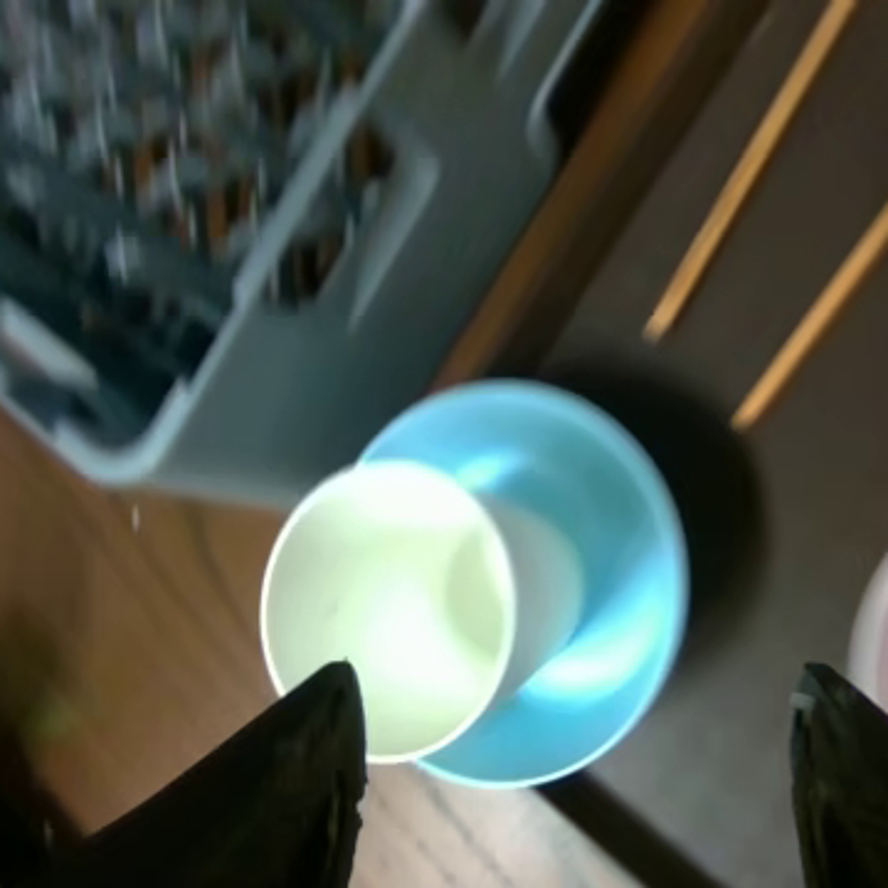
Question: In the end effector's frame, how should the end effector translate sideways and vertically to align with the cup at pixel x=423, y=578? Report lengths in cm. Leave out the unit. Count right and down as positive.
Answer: -3.8, 4.7

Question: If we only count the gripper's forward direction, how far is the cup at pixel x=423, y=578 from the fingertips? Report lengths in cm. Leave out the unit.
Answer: 10.1

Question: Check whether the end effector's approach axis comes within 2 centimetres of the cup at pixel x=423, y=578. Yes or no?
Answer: No.

